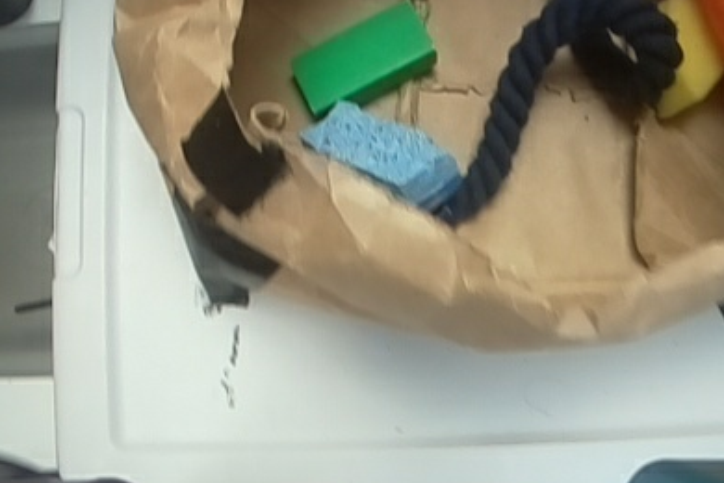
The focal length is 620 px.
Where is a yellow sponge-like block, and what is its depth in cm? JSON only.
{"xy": [704, 62], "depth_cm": 24.6}
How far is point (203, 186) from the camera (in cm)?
17.0
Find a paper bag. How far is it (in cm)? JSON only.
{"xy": [630, 221], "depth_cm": 27.4}
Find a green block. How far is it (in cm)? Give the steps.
Pixel: (387, 49)
Edge pixels: (302, 93), (425, 32)
Span in the image = √((425 - 302)² + (93 - 32)²) = 137 px
Physical span ≈ 6.0 cm
Distance from the camera = focal length × physical span / span in the image = 620 × 6.0 / 137 = 27.2 cm
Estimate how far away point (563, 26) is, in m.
0.240
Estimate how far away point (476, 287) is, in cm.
14.9
